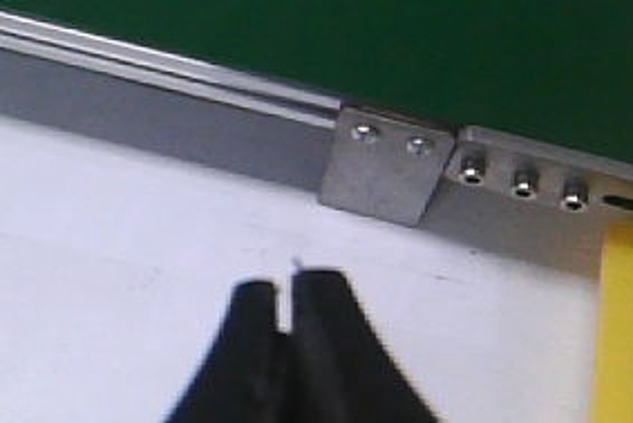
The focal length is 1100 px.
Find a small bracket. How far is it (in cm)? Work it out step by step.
Location: (388, 160)
Edges: (333, 154), (439, 179)
Size in pixels = sqrt((439 - 333)^2 + (179 - 154)^2) = 109 px
Physical size: about 3.2 cm
Distance from the camera = focal length * physical size / size in pixels = 1100 * 3.2 / 109 = 32.3 cm
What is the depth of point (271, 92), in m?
0.307
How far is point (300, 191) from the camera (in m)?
0.365
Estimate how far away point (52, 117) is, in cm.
37.1
